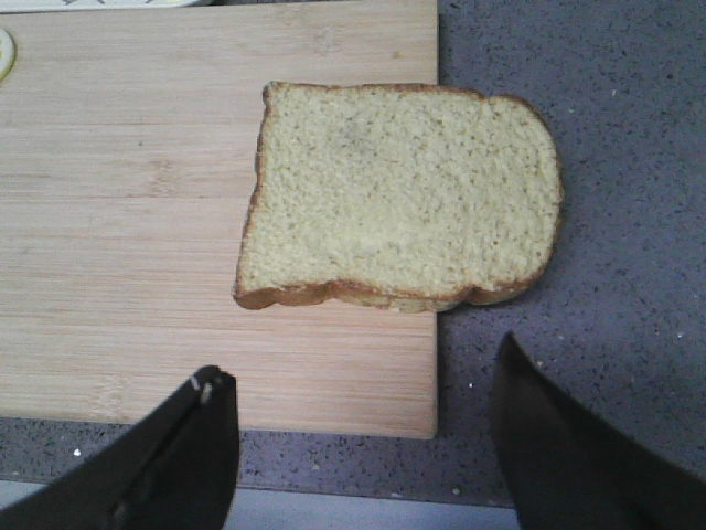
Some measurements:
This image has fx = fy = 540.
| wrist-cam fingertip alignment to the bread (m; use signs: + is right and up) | [0.02, 0.01] |
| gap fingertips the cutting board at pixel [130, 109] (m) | 0.25 |
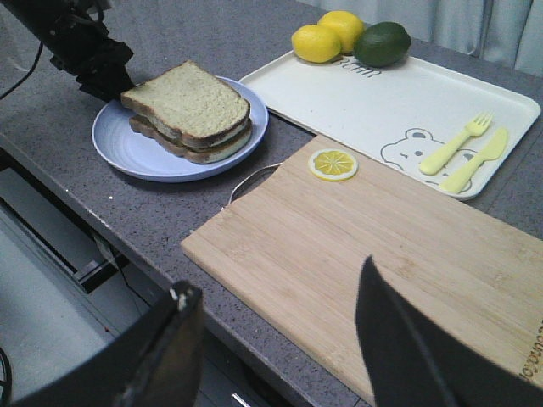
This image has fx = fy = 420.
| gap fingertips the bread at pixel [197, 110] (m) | 0.43 |
